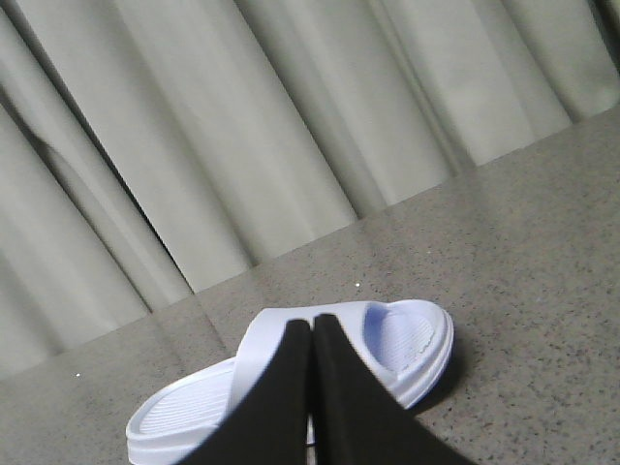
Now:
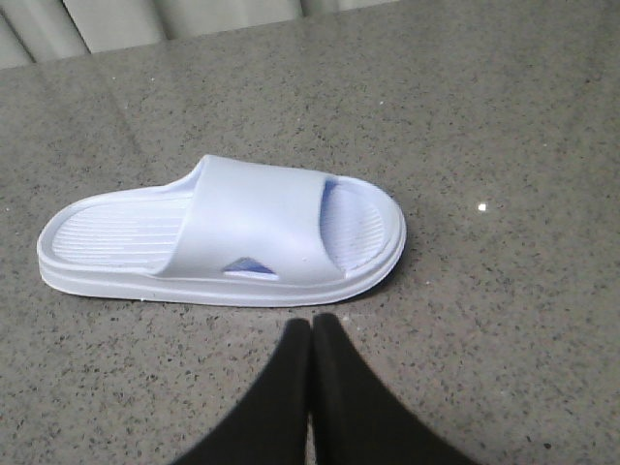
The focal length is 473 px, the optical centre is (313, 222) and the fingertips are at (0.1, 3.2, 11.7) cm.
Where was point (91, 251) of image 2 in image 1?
[172, 424]
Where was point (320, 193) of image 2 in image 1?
[364, 311]
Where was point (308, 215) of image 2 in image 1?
[351, 328]
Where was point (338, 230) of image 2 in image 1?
[393, 349]
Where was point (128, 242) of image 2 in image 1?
[203, 411]
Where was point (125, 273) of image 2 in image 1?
[195, 430]
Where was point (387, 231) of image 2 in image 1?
[433, 327]
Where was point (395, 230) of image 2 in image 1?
[440, 323]
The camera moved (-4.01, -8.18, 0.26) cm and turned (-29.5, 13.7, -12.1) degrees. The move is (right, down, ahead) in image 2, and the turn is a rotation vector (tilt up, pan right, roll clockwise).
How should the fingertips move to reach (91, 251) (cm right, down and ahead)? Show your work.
Same point in image 1: (172, 424)
Lens distortion: small
Without the rotation = (172, 424) rotated by (29.5, -13.7, 12.1) degrees = (33, 130)
Disparity in y = 130 − 251 = -121 px
Pixels from centre = 130 − 222 = -92 px
Depth = (focal length × move down − pixels from centre × move ahead) ÷ disparity = (473 × (-8.18) − (-92) × 0.26) ÷ (-121) = (-3869.14 − (-23.92)) ÷ (-121) = -3845.22 ÷ (-121) = 31.8 cm
Right of the camera = (x − centre x) × depth ÷ focal length = (91 − 313) × 31.8 ÷ 473 = -14.9 cm
Down from the camera = (y − centre y) × depth ÷ focal length = (251 − 222) × 31.8 ÷ 473 = 1.9 cm
Offset = (right, down, depth) − fingertips = (-14.9, 1.9, 31.8) − (0.1, 3.2, 11.7) = (-15.0, -1.3, 20.1) cm
Between the fingers? no
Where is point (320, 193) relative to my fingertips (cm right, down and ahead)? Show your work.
Same point in image 1: (364, 311)
Lens distortion: small
Without the rotation = (364, 311) rotated by (29.5, -13.7, 12.1) degrees = (255, 58)
Disparity in y = 58 − 193 = -135 px
Pixels from centre = 58 − 222 = -164 px
Depth = (focal length × move down − pixels from centre × move ahead) ÷ disparity = (473 × (-8.18) − (-164) × 0.26) ÷ (-135) = (-3869.14 − (-42.64)) ÷ (-135) = -3826.5 ÷ (-135) = 28.3 cm
Right of the camera = (x − centre x) × depth ÷ focal length = (320 − 313) × 28.3 ÷ 473 = 0.4 cm
Down from the camera = (y − centre y) × depth ÷ focal length = (193 − 222) × 28.3 ÷ 473 = -1.7 cm
Offset = (right, down, depth) − fingertips = (0.4, -1.7, 28.3) − (0.1, 3.2, 11.7) = (0.3, -4.9, 16.6) cm
Between the fingers? no
